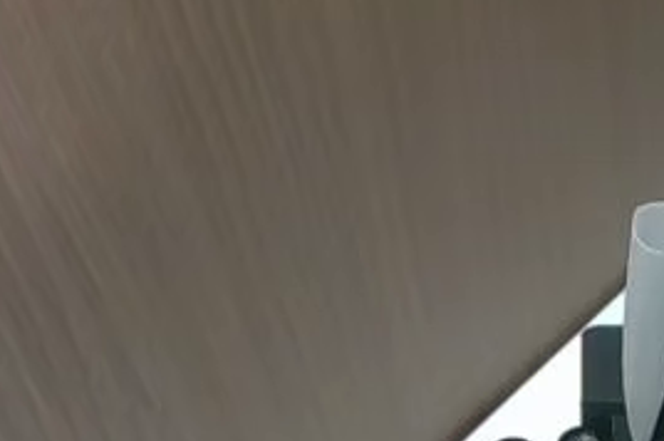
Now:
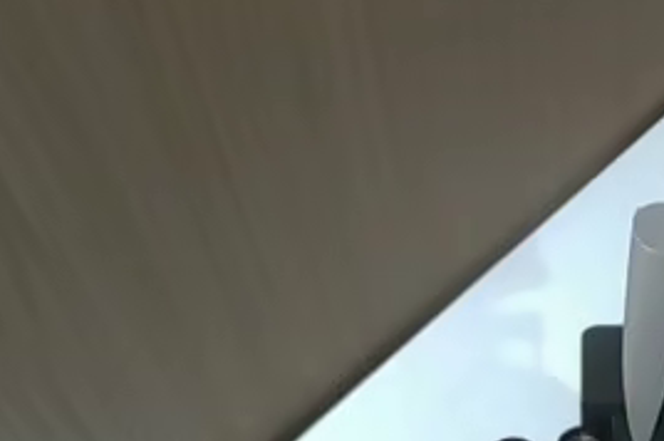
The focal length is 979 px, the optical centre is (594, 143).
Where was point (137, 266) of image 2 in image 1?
[220, 406]
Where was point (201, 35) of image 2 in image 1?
[273, 223]
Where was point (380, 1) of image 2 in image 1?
[412, 181]
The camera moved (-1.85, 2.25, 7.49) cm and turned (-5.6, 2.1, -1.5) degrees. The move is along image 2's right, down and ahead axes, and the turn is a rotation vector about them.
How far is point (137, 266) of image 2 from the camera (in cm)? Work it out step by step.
In image 1: (220, 406)
Lens distortion: small
With the camera's turn undone = (220, 406) rotated by (5.6, -2.1, 1.5) degrees = (181, 299)
Disparity in x = 181 − 137 = 44 px
Pixels from centre = 181 − 594 = -413 px
Depth = (focal length × move right − pixels from centre × move ahead) ÷ disparity = (979 × (-1.85) − (-413) × 7.49) ÷ 44 = (-1811.15 − (-3093.37)) ÷ 44 = 1282.22 ÷ 44 = 29.1 cm
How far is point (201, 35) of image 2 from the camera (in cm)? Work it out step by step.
In image 1: (273, 223)
Lens distortion: small
With the camera's turn undone = (273, 223) rotated by (5.6, -2.1, 1.5) degrees = (233, 119)
Disparity in y = 119 − 35 = 84 px
Pixels from centre = 119 − 143 = -24 px
Depth = (focal length × move down − pixels from centre × move ahead) ÷ disparity = (979 × 2.25 − (-24) × 7.49) ÷ 84 = (2202.75 − (-179.76)) ÷ 84 = 2382.51 ÷ 84 = 28.4 cm
